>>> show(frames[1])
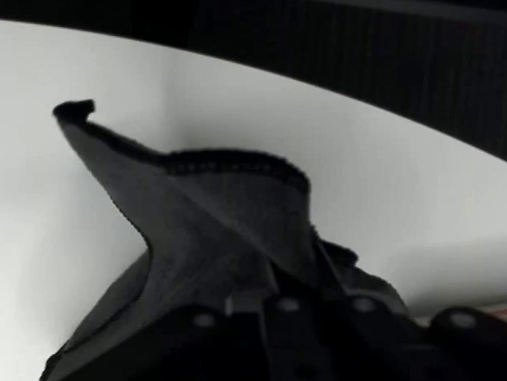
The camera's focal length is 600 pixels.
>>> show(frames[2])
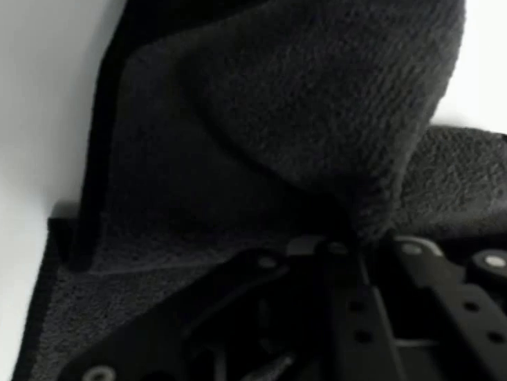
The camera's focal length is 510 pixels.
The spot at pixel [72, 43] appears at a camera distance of 17.3 cm.
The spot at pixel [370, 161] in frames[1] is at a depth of 41.2 cm.
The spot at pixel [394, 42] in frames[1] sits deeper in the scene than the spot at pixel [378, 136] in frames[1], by 78.6 cm.
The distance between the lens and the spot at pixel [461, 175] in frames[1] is 42.5 cm.
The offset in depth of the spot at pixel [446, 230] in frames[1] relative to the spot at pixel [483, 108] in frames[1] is -81.0 cm.
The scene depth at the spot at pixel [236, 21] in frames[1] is 113.9 cm.
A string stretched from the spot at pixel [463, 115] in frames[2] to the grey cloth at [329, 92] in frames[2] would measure 8.6 cm.
